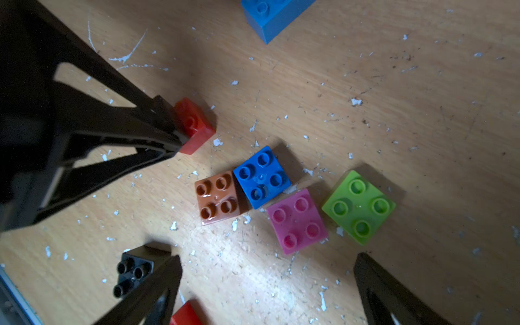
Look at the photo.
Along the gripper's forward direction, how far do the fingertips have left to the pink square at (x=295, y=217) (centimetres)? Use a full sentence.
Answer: The along-axis distance from the fingertips to the pink square at (x=295, y=217) works out to 3.0 centimetres.
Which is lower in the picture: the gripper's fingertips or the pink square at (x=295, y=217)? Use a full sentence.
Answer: In the picture, the gripper's fingertips appear lower than the pink square at (x=295, y=217).
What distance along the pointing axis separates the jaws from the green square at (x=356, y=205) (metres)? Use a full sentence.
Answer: Moving straight along its axis, the tool tip reaches the level of the green square at (x=356, y=205) after 0.028 metres.
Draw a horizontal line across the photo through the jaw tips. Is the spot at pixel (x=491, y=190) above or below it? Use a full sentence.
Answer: In the photo, the spot at pixel (x=491, y=190) is above the jaw tips.
